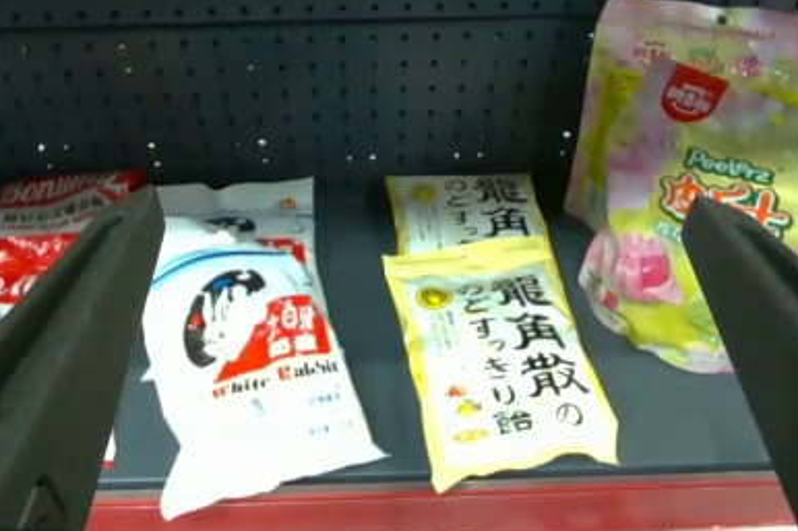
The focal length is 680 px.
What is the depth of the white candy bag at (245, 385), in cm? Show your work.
Actual span ≈ 18.0 cm
Edges: (201, 228), (273, 486)
Span in the image = √((273 - 201)² + (486 - 228)²) = 268 px
Depth = focal length · actual span / span in the image = 680 · 18.0 / 268 = 45.7 cm
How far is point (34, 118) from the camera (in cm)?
55.6
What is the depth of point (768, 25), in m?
0.476
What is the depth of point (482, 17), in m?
0.512
